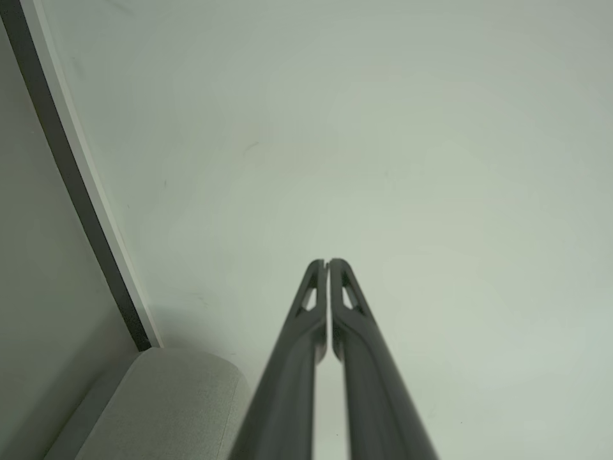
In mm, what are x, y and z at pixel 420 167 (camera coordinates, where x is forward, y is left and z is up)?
(560, -206, 113)

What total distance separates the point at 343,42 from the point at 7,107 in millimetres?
542

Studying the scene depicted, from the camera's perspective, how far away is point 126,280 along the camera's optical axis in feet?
2.359

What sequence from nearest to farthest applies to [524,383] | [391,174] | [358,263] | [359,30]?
[359,30]
[391,174]
[358,263]
[524,383]

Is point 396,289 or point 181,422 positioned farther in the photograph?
point 396,289

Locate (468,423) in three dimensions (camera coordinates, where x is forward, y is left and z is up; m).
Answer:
(0.937, -0.522, -0.626)

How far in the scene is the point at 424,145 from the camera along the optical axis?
0.541 metres

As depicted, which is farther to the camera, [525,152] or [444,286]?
[444,286]

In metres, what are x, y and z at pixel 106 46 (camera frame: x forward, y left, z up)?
(0.497, 0.315, 0.289)

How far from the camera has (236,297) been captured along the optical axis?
739 millimetres

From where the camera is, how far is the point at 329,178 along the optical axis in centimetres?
58.2

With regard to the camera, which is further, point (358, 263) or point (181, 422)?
point (358, 263)

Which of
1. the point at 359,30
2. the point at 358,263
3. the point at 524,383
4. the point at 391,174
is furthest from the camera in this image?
the point at 524,383

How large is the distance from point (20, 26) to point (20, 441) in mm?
674

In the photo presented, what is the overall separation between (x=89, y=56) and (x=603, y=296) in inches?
44.53

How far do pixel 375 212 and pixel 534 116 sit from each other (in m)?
0.312

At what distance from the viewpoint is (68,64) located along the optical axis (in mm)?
514

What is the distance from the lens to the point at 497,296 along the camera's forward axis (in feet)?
2.260

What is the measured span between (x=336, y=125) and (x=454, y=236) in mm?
327

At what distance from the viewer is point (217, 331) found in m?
0.800

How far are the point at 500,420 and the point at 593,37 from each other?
3.414 feet

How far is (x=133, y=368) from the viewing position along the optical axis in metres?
0.628

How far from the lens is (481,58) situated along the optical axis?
1.548ft
